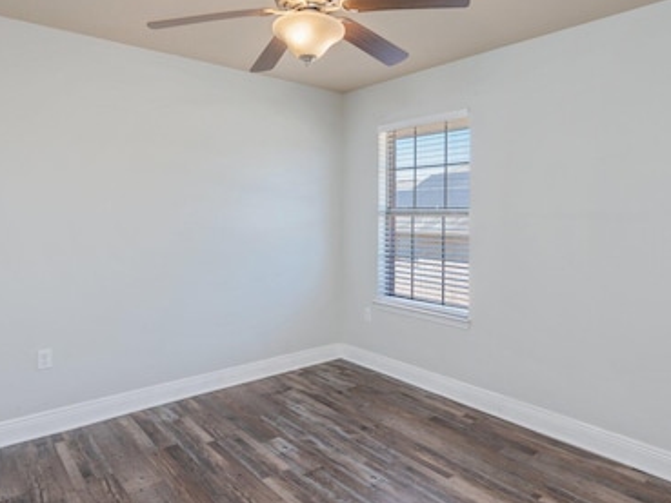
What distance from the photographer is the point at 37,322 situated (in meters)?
3.02

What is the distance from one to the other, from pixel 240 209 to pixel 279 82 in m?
1.13

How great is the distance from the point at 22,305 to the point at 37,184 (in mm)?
730

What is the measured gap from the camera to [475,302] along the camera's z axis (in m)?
3.55

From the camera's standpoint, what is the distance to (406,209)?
4152 mm

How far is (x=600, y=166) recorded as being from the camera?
2.85 meters

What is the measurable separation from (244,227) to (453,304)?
5.67 feet

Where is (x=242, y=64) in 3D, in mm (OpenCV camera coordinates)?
(-704, -1426, 3615)

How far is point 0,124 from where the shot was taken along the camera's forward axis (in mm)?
2788

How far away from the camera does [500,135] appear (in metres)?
3.32

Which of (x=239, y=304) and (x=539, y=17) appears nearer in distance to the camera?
(x=539, y=17)

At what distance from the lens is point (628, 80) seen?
8.83 feet

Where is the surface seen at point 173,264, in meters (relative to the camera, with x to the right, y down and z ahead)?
(-1.17, 0.08, 3.58)

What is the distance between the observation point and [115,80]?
10.4 feet

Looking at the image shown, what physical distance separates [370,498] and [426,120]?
2.62 meters

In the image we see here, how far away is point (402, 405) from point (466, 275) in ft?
3.39

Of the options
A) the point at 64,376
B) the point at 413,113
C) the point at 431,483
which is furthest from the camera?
the point at 413,113

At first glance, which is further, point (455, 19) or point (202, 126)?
point (202, 126)

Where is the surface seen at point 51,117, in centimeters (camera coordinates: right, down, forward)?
(-175, -84, 296)

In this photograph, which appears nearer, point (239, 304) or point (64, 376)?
point (64, 376)

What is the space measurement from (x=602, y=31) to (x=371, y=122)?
76.2 inches

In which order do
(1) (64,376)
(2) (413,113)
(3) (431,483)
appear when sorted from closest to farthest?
(3) (431,483)
(1) (64,376)
(2) (413,113)

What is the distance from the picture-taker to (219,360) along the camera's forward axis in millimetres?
3861
